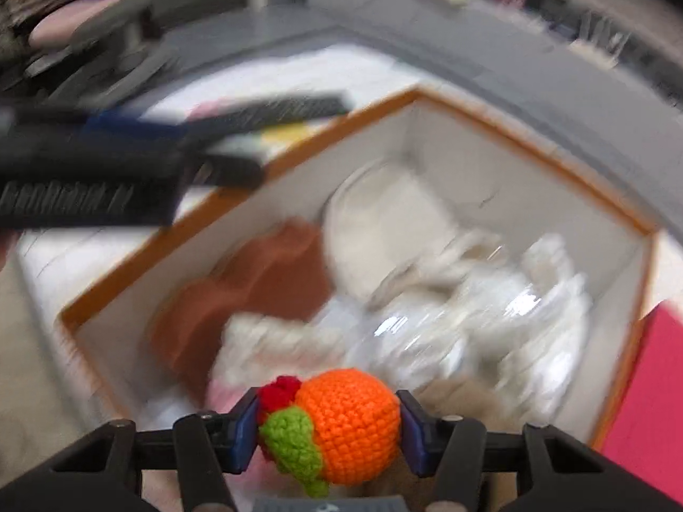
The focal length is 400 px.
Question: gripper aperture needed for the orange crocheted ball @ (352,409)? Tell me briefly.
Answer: About 2.5 centimetres, judging by the image.

